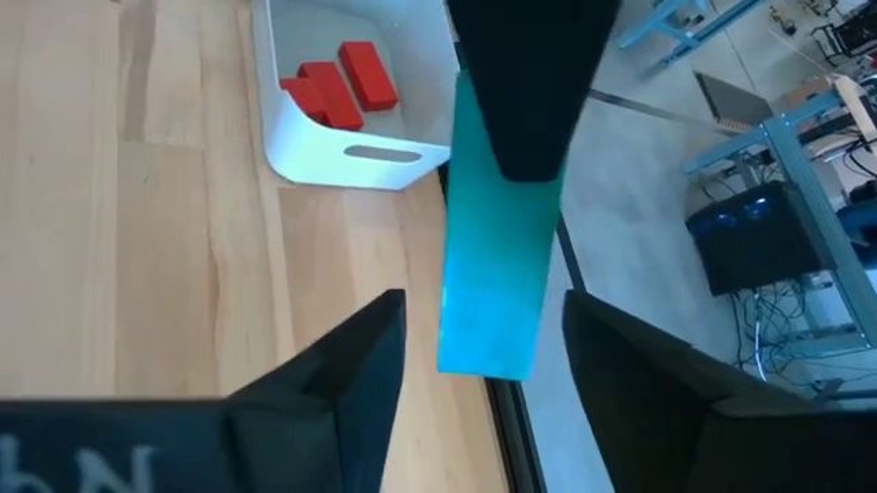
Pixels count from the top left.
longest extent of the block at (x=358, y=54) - 6 cm.
